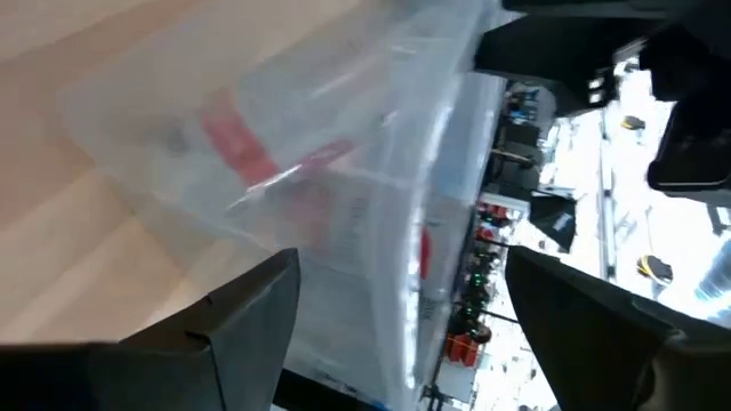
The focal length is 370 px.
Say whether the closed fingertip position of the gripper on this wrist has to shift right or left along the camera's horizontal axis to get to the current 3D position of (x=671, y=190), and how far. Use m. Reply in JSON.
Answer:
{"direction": "right", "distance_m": 0.144}

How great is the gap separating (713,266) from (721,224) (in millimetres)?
373

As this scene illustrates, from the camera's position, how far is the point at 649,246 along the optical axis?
3697mm

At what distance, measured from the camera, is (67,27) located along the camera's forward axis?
14.0 centimetres

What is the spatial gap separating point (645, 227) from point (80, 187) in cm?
473.4

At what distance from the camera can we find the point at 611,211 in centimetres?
419.9

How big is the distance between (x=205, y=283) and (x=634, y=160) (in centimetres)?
512.8

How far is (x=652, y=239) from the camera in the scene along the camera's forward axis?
3.68 metres

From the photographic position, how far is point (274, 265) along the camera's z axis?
0.311ft

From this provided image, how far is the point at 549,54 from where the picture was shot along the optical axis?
192 mm

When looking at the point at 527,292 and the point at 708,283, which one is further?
the point at 708,283

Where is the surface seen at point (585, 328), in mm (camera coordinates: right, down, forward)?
(44, 24, 72)

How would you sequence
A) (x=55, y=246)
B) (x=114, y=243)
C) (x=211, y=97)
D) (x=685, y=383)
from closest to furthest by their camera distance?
(x=685, y=383) → (x=55, y=246) → (x=114, y=243) → (x=211, y=97)

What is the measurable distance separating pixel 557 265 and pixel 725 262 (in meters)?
3.69

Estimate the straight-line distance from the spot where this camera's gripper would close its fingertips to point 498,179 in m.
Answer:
3.68

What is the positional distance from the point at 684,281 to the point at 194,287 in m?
4.22

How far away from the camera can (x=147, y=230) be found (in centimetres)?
19.4

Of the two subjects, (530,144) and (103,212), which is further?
(530,144)

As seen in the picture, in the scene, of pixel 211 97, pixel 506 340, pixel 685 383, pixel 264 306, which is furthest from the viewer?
pixel 506 340

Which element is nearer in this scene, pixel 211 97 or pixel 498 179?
pixel 211 97

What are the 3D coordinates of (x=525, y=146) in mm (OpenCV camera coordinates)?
(1824, -625, 4092)

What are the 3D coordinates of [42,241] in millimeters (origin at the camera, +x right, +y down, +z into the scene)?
(-128, 15, 148)

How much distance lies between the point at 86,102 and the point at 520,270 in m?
0.17

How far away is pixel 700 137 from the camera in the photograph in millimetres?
178

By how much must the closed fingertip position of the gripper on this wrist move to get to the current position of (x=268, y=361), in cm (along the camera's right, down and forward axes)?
(-3.1, 1.8, -2.4)

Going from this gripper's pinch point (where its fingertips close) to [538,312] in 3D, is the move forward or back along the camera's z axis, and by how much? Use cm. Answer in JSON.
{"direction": "back", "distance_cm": 2.0}

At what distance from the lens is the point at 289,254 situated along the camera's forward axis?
0.338 feet
